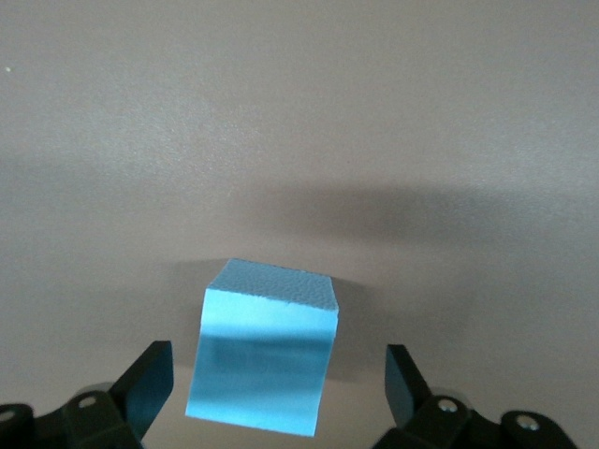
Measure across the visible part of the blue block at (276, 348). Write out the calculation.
Physical size ≈ 5.4 cm
Edges: (201, 335), (329, 358)
Apparent size = sqrt((329 - 201)^2 + (358 - 335)^2) = 130 px
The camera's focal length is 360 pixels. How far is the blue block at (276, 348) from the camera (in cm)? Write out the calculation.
Distance from the camera = focal length * physical size / apparent size = 360 * 5.4 / 130 = 15.0 cm
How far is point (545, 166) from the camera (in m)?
0.197
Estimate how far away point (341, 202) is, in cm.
19.9
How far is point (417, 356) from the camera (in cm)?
21.1
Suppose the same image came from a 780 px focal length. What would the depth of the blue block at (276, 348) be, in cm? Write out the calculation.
Distance from the camera = focal length * physical size / apparent size = 780 * 5.4 / 130 = 32.4 cm
